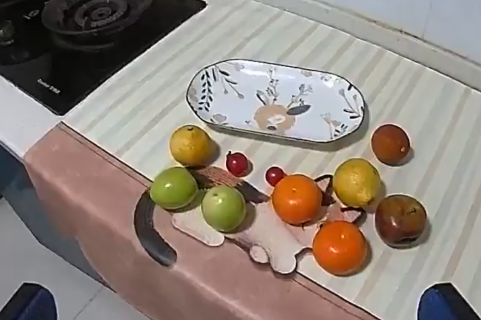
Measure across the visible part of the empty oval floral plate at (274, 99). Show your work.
Actual size ≈ 28.8 cm
Opposite edges: (187, 87), (366, 117)
Apparent size = √((366 − 187)² + (117 − 87)²) = 181 px
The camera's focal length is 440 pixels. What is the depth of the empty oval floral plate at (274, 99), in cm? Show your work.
Depth = focal length × actual size ÷ apparent size = 440 × 28.8 ÷ 181 = 70.0 cm
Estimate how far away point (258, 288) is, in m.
0.517
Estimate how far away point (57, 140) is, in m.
0.684
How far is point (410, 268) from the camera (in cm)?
52.0
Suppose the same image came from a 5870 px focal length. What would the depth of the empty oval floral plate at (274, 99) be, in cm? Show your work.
Depth = focal length × actual size ÷ apparent size = 5870 × 28.8 ÷ 181 = 934.0 cm
